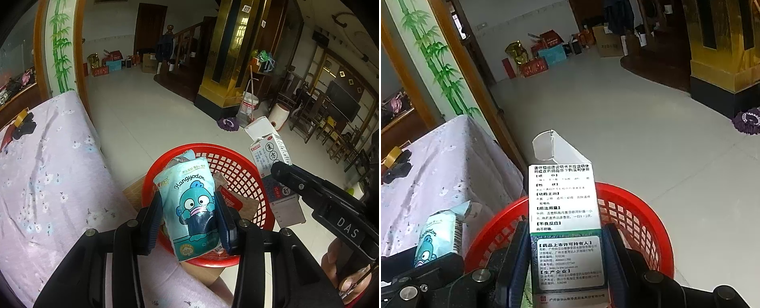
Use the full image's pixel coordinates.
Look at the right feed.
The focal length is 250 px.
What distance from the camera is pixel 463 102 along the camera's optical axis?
1095mm

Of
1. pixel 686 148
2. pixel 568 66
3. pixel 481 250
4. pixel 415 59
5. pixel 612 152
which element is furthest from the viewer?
pixel 568 66

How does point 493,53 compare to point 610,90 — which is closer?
point 610,90

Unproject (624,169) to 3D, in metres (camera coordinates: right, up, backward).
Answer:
(0.325, -0.089, -1.471)

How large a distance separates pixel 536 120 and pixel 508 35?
243.0cm

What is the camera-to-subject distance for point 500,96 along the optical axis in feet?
11.500

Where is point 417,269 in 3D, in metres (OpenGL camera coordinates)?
(-0.095, -0.071, -0.119)

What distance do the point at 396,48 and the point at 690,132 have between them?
1725 mm

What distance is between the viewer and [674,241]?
981mm

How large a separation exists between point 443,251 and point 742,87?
6.120ft

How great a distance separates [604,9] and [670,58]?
3.192 ft

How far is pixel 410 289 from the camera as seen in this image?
0.059 metres

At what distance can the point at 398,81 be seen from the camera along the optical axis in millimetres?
898

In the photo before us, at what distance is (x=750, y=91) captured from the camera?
1385mm

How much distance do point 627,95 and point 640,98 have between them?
161mm

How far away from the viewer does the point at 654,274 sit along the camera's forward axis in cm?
7.3

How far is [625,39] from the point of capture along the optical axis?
2890 millimetres

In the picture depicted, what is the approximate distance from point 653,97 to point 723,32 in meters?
0.911

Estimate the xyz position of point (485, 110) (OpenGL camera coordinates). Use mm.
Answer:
(-369, 193, -1022)

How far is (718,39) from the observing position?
1.285m

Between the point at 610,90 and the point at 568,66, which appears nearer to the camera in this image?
the point at 610,90

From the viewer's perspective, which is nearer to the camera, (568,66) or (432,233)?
(432,233)

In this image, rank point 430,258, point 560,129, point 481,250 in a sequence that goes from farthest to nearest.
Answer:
point 560,129 → point 481,250 → point 430,258
